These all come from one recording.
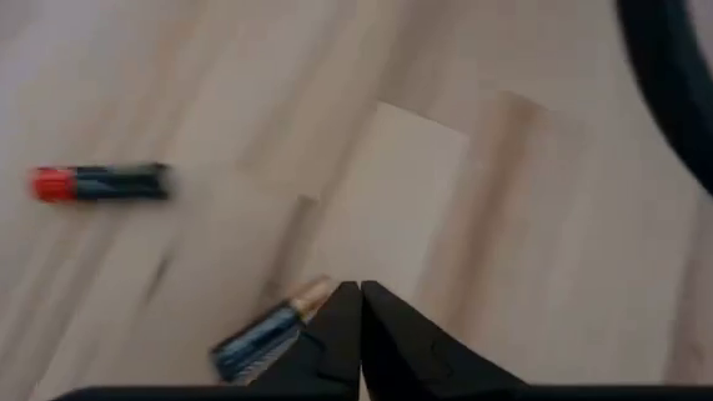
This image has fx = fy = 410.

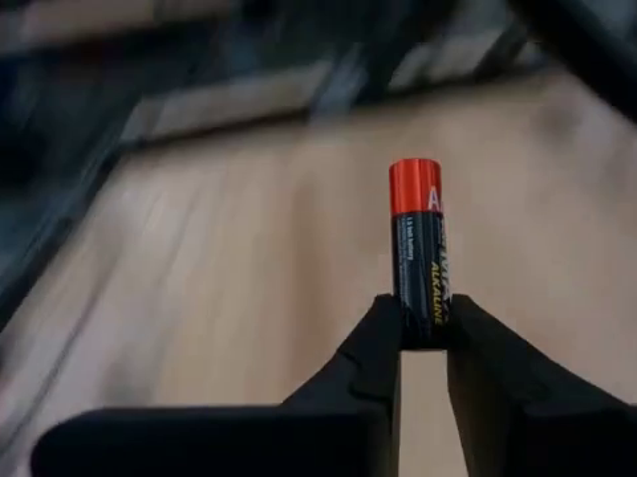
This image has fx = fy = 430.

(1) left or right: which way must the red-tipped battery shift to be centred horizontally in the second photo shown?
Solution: left
